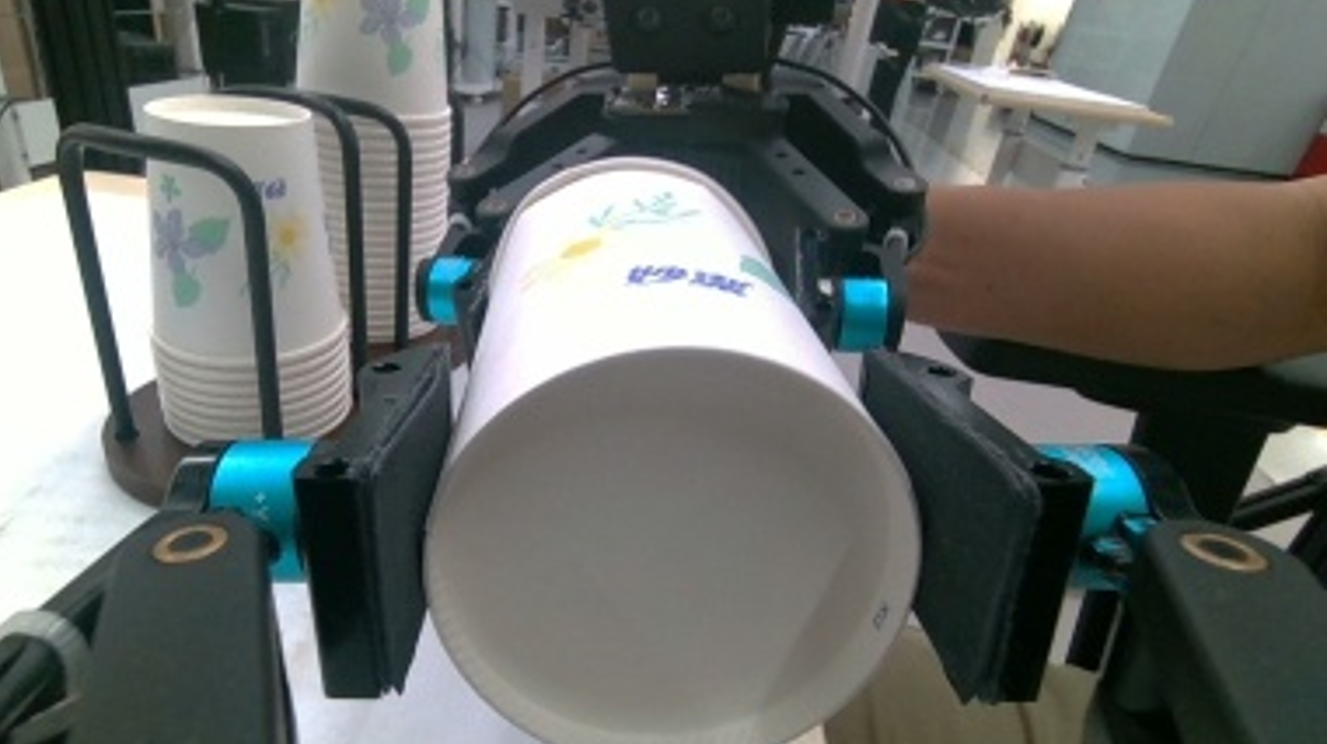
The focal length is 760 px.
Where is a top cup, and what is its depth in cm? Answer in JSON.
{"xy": [371, 54], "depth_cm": 31.1}
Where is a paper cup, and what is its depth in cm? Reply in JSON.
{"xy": [675, 546], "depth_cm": 8.0}
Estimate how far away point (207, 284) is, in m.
0.255
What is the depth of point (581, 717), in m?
0.087
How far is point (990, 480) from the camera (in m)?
0.070
